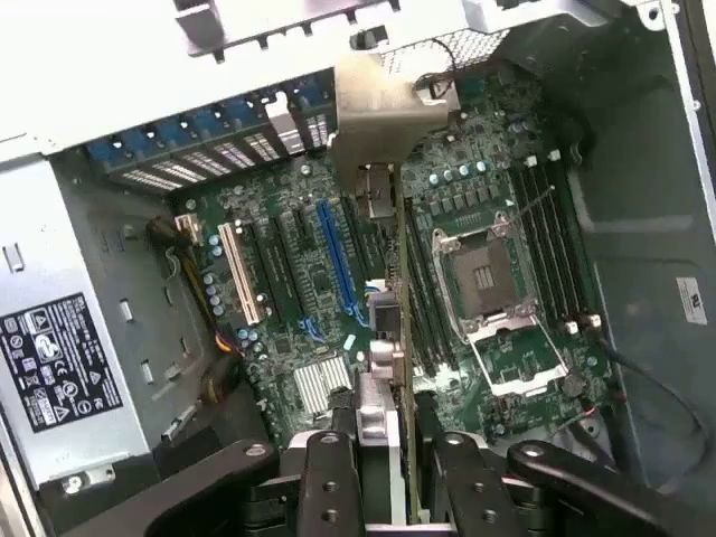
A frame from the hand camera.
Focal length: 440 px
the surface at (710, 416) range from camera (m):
0.287
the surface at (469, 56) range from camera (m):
0.304
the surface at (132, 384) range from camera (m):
0.238
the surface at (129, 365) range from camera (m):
0.241
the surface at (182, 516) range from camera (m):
0.080
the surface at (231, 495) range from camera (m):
0.090
